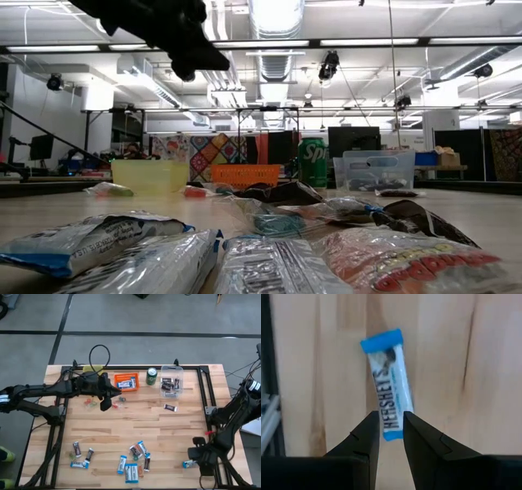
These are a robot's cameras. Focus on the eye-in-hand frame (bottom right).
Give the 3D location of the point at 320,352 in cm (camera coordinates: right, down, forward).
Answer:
(-6.7, -3.8, 16.5)

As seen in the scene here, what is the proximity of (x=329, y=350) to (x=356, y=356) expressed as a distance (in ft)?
0.091

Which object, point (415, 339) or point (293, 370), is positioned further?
point (293, 370)

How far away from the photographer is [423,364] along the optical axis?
0.151 metres

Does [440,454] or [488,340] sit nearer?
[440,454]

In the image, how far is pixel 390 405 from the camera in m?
0.153

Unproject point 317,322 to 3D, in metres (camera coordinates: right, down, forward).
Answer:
(-0.069, -0.065, 0.160)

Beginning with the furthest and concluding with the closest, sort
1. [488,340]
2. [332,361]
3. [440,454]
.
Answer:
[332,361] → [488,340] → [440,454]

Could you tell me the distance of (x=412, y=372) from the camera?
6.04 inches

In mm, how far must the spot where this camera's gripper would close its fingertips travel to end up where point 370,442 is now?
43

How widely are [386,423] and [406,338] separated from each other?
75 mm

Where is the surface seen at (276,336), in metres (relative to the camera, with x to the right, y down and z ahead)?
(-0.116, -0.057, 0.170)

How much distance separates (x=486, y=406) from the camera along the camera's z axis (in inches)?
5.85

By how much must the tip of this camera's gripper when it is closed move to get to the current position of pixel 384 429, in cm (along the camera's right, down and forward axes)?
(-0.9, 1.6, 5.3)

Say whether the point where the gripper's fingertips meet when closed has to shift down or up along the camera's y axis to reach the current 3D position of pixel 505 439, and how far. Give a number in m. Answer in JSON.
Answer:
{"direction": "down", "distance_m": 0.021}

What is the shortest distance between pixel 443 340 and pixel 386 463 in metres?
0.124

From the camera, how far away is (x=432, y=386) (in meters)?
0.153

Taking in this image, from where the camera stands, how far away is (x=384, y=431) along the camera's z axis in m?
0.163

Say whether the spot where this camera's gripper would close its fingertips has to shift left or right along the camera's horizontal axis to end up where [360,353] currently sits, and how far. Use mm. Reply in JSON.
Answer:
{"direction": "left", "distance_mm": 31}

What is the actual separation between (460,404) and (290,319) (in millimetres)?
175

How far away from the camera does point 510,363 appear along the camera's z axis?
0.139m

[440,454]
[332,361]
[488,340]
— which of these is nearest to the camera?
[440,454]

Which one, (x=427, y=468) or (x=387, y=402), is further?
(x=387, y=402)

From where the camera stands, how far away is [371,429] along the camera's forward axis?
3.13 inches

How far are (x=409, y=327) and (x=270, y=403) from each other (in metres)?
0.160

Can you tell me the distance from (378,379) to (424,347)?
0.152 feet

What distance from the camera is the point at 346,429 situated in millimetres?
177
